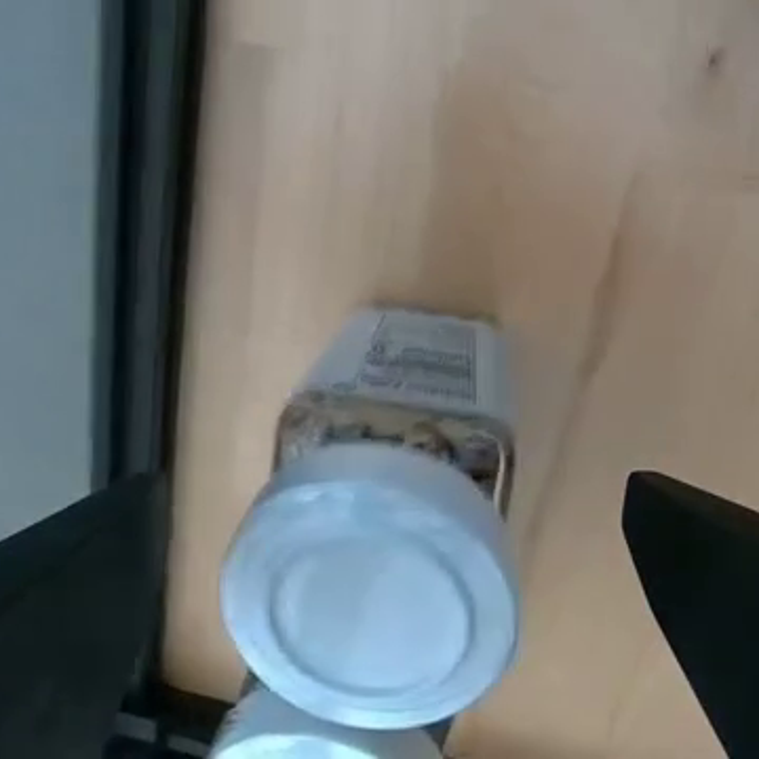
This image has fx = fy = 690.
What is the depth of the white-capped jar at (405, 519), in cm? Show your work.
Physical size: about 3.6 cm
Edge pixels: (245, 519), (500, 519)
Size in pixels = 500 - 245 = 255 px
Depth = focal length * physical size / size in pixels = 690 * 3.6 / 255 = 9.7 cm
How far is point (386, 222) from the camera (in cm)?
18.1
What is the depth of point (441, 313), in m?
0.19
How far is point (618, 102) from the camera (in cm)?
16.2
